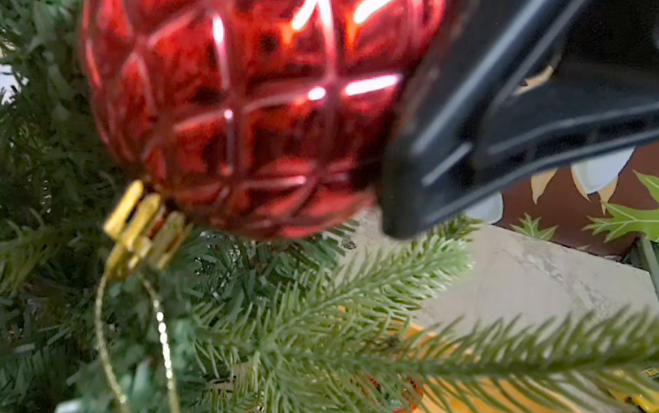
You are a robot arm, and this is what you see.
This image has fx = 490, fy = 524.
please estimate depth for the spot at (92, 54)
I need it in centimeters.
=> Its depth is about 5.9 centimeters.
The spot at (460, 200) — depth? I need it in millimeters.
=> Roughly 74 millimeters.
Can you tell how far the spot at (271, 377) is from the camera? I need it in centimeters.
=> The depth is 16.0 centimeters.
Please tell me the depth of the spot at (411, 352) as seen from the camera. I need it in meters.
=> Close to 0.156 meters.
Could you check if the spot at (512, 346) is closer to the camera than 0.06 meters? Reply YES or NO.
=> NO
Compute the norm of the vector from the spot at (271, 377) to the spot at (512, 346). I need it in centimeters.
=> They're about 6.6 centimeters apart.
